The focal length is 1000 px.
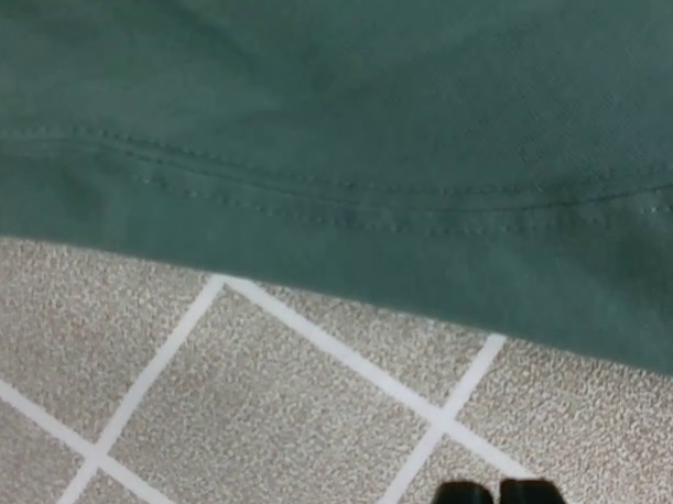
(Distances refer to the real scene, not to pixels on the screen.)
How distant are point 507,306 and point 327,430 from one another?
0.039 metres

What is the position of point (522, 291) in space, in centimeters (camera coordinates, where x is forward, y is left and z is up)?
(16.8, -3.2, -0.7)

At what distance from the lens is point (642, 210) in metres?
0.163

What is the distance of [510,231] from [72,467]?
0.294ft

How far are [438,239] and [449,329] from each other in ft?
0.055

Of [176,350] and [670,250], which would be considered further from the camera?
[176,350]

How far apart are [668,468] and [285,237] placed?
0.254ft

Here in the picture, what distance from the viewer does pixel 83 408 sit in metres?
0.187

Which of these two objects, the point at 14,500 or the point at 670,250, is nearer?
the point at 670,250

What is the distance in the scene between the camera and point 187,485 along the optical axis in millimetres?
182

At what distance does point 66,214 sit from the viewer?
0.183m

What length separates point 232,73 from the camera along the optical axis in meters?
0.182

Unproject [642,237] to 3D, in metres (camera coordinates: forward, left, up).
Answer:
(0.162, -0.051, 0.003)

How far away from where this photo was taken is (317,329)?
181 millimetres

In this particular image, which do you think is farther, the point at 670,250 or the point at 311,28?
the point at 311,28

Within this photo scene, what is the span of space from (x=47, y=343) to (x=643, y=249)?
10.8cm

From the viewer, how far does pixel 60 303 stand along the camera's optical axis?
19.1 cm

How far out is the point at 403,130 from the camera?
17.6cm

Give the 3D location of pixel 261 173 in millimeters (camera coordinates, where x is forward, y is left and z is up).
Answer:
(177, 13, 14)

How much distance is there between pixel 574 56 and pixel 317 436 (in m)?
0.081

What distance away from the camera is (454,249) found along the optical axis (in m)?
0.171
